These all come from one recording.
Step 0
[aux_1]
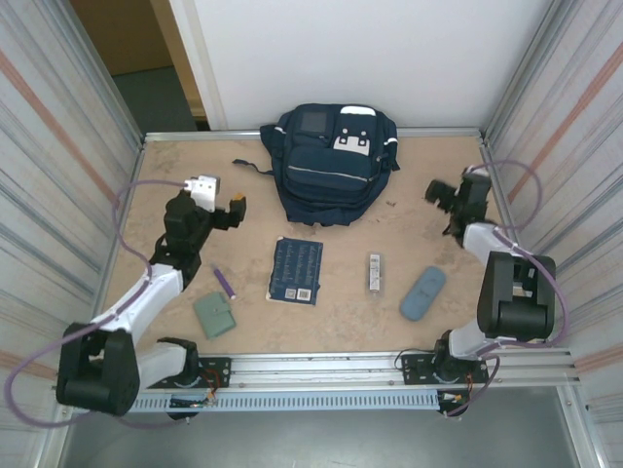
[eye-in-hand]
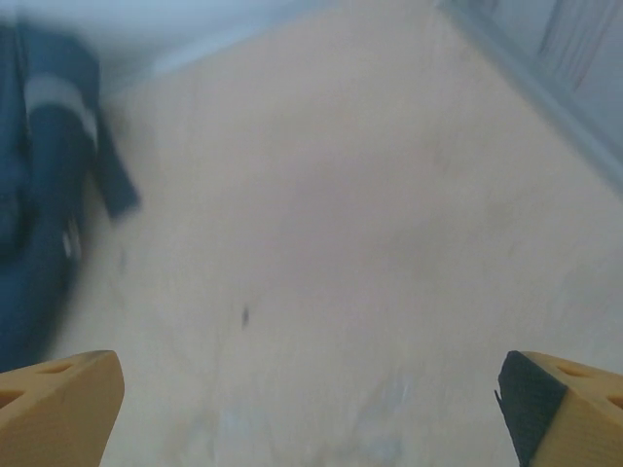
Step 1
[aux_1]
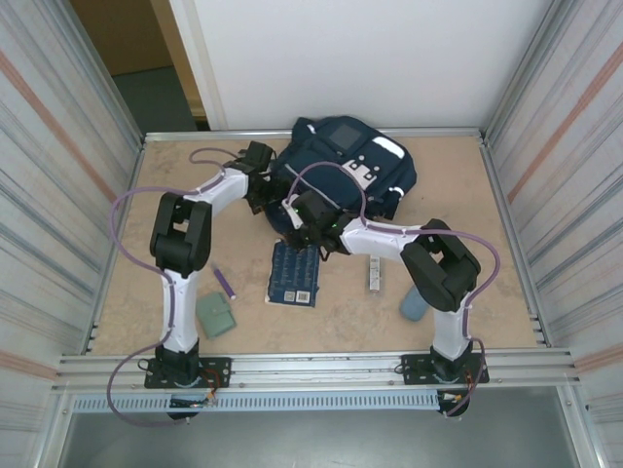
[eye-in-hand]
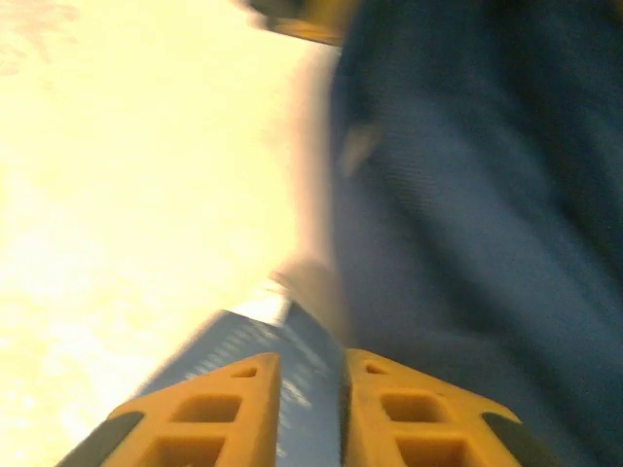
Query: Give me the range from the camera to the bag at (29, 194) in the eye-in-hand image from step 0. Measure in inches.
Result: 9 inches from the camera.
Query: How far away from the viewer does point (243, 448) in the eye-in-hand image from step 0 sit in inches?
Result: Estimated at 7 inches.
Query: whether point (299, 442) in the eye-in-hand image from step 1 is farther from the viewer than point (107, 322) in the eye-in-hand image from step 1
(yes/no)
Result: No
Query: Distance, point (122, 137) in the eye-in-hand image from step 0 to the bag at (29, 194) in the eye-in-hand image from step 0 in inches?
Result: Close to 4 inches.
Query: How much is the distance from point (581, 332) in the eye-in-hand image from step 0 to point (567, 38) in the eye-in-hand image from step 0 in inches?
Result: Around 9 inches.
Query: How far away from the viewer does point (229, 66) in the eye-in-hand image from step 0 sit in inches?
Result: 13 inches from the camera.
